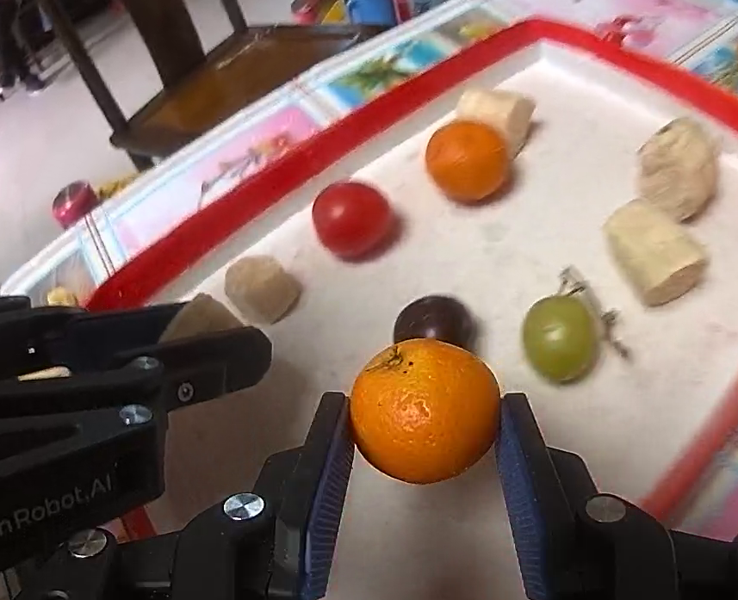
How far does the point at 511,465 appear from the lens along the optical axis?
0.330ft

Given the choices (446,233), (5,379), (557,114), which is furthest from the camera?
(557,114)

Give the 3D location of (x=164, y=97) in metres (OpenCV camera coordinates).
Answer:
(-0.402, -0.382, 0.918)

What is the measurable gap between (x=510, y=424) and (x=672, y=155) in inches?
5.20

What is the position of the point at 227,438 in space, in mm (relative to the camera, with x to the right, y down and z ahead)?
(-51, 50, 183)

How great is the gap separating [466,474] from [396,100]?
0.176 meters

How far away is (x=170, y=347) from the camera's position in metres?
0.135

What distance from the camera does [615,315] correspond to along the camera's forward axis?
17.3 cm

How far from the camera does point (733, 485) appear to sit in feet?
0.428

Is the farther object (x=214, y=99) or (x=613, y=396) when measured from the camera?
(x=214, y=99)

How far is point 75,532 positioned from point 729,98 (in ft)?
0.903

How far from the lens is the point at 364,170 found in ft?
0.817

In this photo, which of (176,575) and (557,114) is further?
(557,114)

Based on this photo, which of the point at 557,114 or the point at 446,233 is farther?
the point at 557,114

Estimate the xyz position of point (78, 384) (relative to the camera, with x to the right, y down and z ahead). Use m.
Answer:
(-0.065, 0.019, 0.105)

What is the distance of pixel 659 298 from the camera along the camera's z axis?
0.163 meters

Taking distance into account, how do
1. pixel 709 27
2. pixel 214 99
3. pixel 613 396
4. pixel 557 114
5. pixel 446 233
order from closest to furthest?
pixel 613 396 < pixel 446 233 < pixel 557 114 < pixel 709 27 < pixel 214 99

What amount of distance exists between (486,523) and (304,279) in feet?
0.396

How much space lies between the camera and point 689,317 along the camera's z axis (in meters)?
0.165

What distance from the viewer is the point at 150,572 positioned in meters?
0.071

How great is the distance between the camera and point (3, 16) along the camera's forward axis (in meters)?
2.347

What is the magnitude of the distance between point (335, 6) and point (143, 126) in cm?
139.0

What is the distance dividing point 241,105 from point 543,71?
67.0cm
